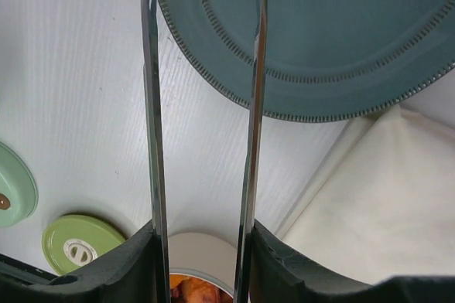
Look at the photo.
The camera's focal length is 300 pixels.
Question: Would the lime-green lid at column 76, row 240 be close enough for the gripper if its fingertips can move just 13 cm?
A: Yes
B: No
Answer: B

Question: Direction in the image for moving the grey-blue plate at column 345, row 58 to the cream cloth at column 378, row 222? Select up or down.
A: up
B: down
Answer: B

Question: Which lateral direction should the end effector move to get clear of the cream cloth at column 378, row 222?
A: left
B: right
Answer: A

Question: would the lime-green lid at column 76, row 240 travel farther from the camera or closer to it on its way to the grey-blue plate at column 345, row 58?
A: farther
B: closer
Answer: B

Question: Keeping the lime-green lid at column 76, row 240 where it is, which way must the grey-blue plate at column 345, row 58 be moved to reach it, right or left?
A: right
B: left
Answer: B

